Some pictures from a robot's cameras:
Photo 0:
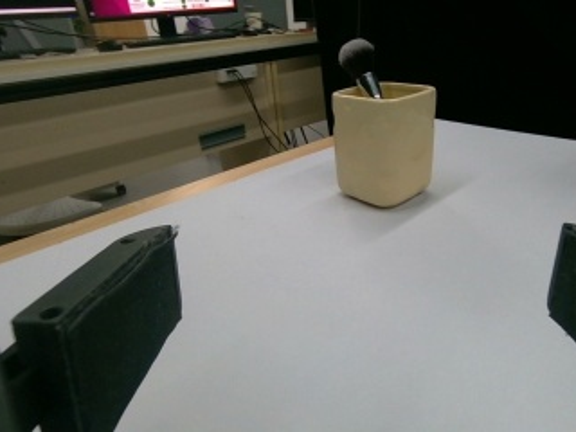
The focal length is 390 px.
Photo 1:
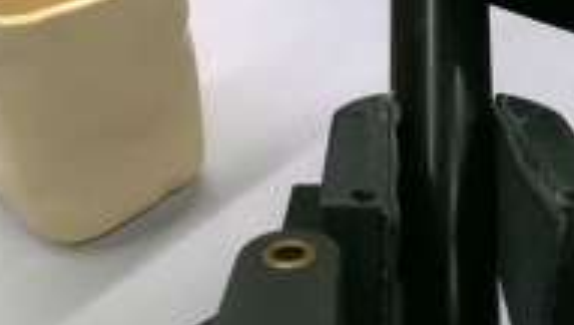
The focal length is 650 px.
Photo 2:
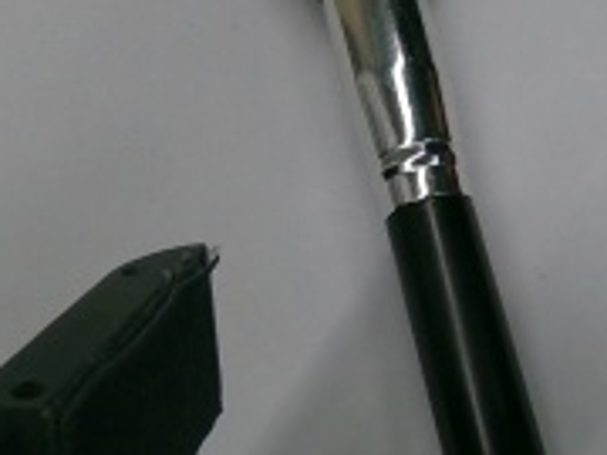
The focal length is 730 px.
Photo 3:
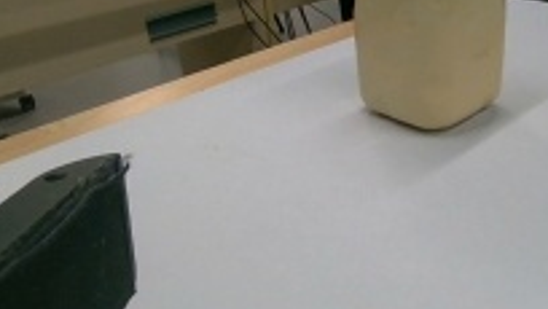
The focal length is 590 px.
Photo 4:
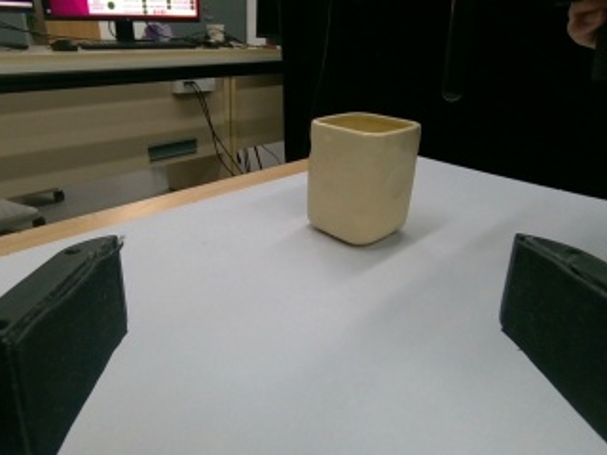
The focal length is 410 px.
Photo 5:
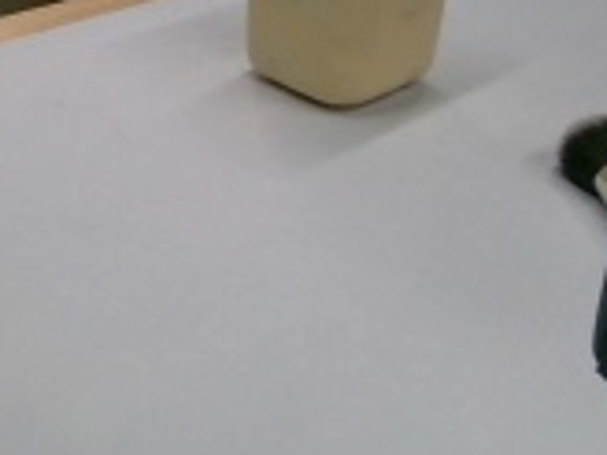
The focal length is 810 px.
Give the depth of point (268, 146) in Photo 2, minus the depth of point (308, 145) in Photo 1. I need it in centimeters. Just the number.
-19.5

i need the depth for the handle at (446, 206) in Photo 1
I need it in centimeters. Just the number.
8.7

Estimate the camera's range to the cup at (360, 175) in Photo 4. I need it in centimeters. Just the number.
36.4

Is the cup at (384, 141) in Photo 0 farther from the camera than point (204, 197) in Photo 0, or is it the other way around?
point (204, 197) in Photo 0

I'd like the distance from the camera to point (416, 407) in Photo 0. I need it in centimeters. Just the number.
19.3

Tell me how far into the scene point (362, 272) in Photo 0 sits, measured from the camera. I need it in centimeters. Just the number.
30.2

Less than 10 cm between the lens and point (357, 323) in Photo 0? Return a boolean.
false

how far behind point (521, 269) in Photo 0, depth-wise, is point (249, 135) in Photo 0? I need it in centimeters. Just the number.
144.3

